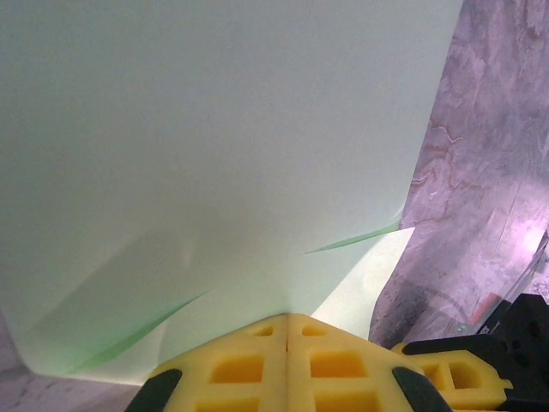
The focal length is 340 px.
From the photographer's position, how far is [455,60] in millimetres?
109

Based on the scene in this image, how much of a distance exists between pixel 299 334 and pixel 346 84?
58 mm

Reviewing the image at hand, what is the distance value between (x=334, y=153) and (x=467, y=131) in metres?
0.087

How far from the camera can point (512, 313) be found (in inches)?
6.03

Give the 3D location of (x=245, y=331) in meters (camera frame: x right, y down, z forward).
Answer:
(-0.008, 0.029, 0.079)

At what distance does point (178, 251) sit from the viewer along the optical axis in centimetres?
6.1

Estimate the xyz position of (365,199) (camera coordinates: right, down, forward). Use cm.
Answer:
(2.6, -0.2, 9.9)

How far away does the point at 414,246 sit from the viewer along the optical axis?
14.2 centimetres

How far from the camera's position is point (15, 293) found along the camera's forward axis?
0.045 meters

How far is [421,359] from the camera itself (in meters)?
0.142

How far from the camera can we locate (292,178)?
0.245ft

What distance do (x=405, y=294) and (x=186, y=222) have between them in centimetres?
12.8

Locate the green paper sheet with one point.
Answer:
[214,154]

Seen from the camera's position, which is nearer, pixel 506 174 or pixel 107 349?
pixel 107 349

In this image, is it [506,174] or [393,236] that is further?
[506,174]

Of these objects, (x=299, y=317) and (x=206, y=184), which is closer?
(x=206, y=184)

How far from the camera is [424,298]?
17.8cm

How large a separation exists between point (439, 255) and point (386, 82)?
0.115m
